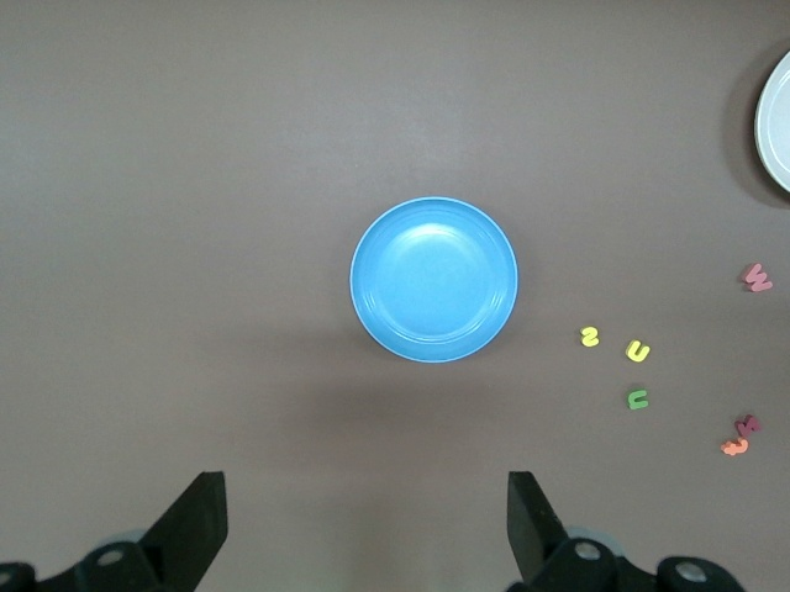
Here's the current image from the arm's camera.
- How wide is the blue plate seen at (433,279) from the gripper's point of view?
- Something like 0.196 metres.
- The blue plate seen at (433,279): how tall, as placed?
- I'd say 0.021 metres.
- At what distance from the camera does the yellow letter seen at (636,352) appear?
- It's roughly 0.601 metres from the lens.
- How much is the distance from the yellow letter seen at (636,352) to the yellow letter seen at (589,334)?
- Straight line: 0.066 metres.
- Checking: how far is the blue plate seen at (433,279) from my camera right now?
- Somewhere near 0.582 metres.
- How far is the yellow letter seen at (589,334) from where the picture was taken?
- Roughly 0.596 metres from the viewpoint.
